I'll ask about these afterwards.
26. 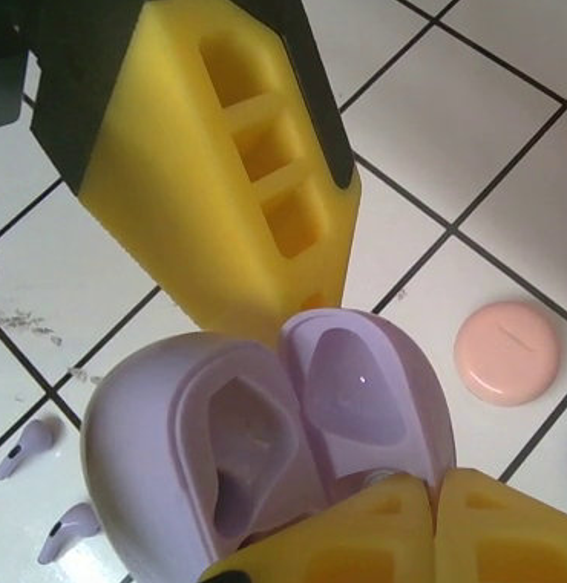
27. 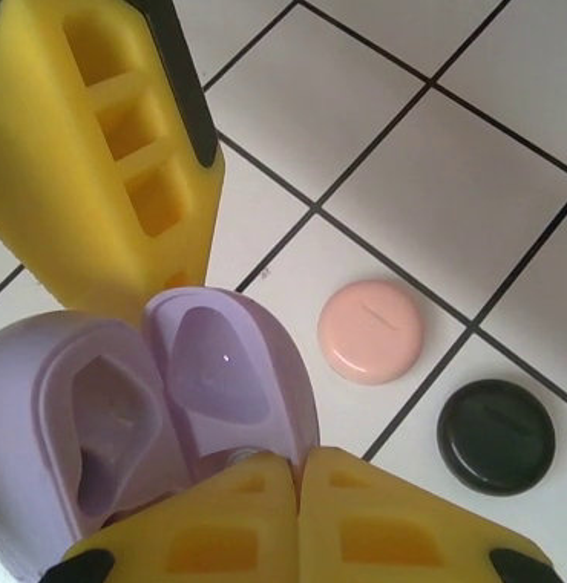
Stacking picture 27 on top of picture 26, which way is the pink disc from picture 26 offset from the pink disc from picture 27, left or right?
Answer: right
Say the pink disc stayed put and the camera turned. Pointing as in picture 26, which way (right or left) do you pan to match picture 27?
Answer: right
